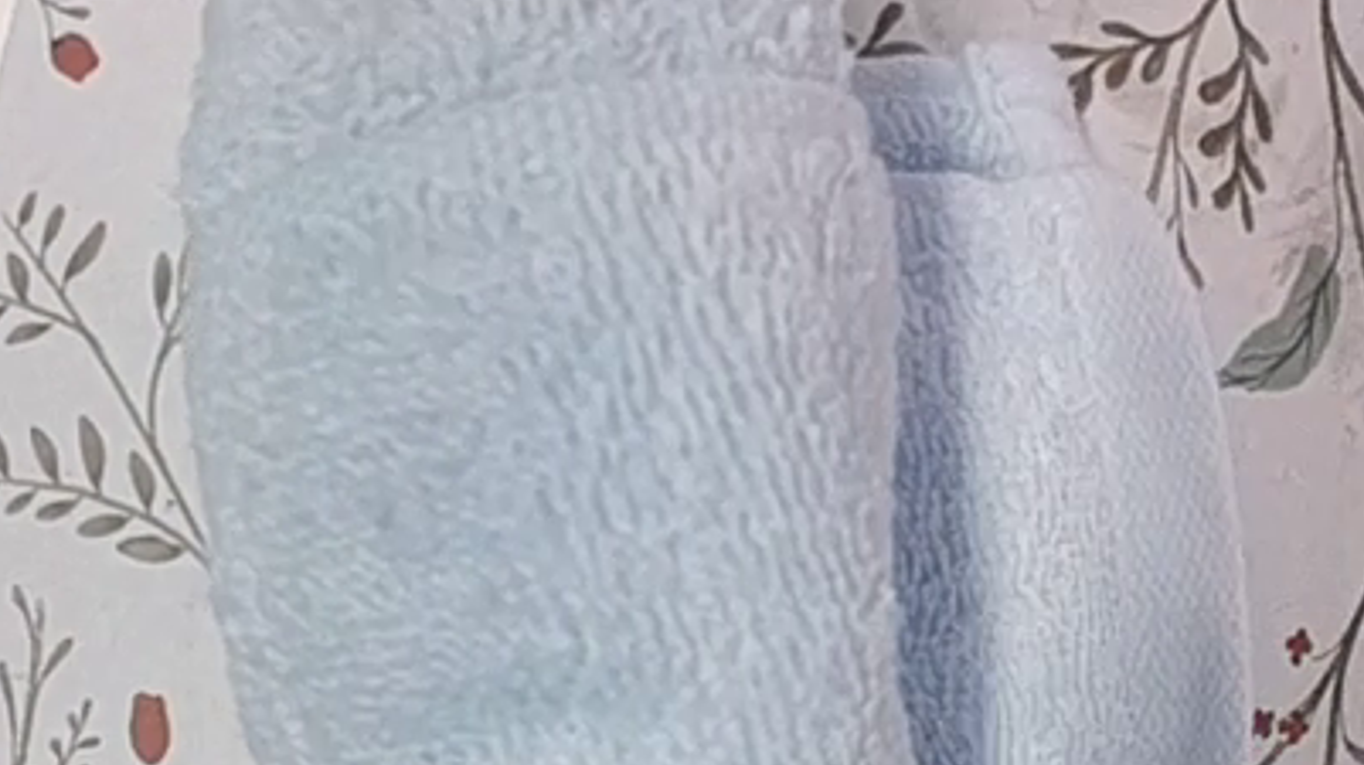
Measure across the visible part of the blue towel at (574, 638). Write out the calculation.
Real span ≈ 4.7 cm
Opposite edges: (252, 754), (892, 524)
Span in the image = √((892 − 252)² + (754 − 524)²) = 680 px
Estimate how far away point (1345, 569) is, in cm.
12.0
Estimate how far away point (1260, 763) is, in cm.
11.9
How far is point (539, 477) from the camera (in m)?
0.07
